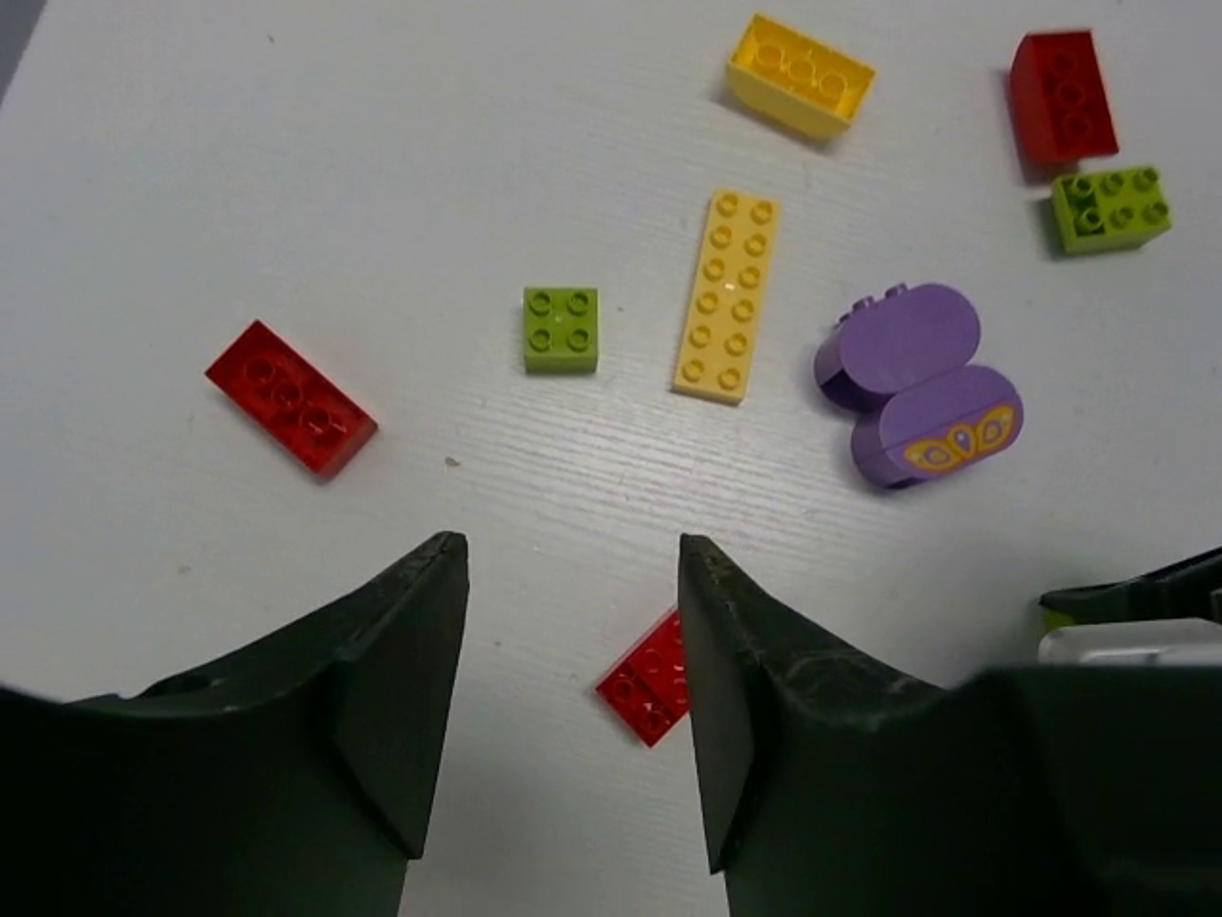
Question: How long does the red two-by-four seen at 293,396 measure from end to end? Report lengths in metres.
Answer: 0.07 metres

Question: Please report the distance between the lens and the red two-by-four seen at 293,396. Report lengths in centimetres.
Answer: 31 centimetres

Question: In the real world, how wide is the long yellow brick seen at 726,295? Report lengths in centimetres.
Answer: 3 centimetres

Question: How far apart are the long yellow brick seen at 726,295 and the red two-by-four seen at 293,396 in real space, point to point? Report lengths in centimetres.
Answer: 19 centimetres

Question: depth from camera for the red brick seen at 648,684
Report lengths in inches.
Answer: 12 inches

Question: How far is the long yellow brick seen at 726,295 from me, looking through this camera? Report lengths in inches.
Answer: 13 inches

